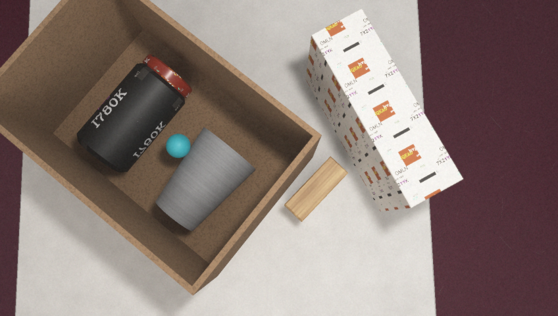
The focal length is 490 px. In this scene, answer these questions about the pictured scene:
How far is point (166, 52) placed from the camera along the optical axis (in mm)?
680

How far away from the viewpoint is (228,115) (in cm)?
66.7

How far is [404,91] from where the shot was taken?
505 mm

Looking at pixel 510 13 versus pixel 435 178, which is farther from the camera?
pixel 510 13

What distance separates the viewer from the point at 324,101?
0.629 metres

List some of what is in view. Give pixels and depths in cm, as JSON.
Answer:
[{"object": "cup", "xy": [202, 180], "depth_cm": 57.8}, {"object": "box", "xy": [377, 115], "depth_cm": 50.2}, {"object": "block", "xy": [316, 189], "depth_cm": 60.9}, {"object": "ball", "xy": [177, 145], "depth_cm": 58.1}]

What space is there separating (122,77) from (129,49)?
1.61 inches

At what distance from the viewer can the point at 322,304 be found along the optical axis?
63.6 centimetres

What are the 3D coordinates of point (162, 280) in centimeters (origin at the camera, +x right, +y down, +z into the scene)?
(-15.2, 16.0, 64.3)

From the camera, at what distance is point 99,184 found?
23.04 inches

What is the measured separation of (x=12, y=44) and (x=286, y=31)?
132.1 cm

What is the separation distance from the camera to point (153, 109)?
1.967 feet

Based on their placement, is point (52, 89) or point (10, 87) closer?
point (10, 87)

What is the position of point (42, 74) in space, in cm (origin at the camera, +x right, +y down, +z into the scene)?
(-26.9, -9.5, 56.2)

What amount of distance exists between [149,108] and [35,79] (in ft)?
0.421

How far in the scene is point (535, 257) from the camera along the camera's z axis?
1523 millimetres

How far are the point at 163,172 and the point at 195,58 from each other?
0.542 ft

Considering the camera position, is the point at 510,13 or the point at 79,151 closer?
the point at 79,151
